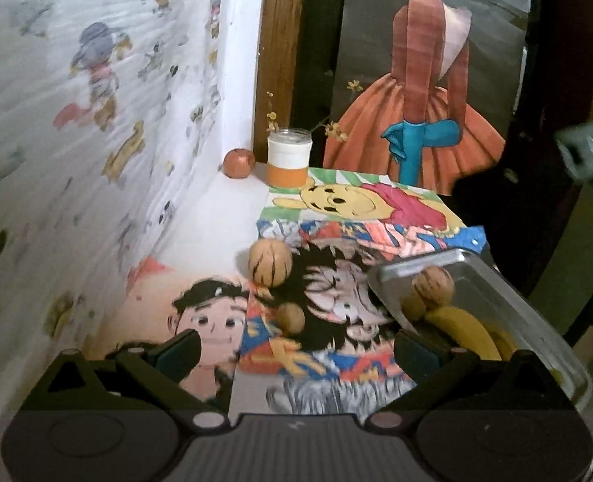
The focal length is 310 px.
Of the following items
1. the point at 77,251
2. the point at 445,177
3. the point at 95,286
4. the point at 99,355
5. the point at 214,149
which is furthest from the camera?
the point at 445,177

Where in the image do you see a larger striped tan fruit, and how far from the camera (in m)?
(270, 263), 0.322 m

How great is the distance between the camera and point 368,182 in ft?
2.094

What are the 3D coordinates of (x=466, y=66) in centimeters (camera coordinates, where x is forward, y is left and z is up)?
(69.0, -50.4, 53.2)

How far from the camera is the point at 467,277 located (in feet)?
1.254

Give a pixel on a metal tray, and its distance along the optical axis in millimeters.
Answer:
(511,299), 337 millimeters

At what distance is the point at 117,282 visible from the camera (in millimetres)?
236

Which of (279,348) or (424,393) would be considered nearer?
(424,393)

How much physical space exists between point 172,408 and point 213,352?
0.685ft

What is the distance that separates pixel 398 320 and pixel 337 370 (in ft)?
0.300

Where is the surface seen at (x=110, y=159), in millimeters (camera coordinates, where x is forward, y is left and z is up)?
(200, 145, 66)

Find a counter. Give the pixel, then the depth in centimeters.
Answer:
(212, 219), 45.6 centimeters

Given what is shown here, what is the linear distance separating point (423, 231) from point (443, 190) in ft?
1.872

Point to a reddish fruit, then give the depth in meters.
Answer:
[238,162], 0.581 meters

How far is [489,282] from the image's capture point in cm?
37.2

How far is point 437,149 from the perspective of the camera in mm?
844

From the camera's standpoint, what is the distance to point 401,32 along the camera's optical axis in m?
0.660

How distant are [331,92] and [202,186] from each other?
0.479 metres

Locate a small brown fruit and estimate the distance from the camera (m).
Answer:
[290, 317], 0.276 m

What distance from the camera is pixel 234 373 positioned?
0.238 meters

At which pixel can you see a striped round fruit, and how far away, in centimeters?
[433,287], 30.2 centimeters

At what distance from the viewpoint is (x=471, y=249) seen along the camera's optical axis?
42.9 cm
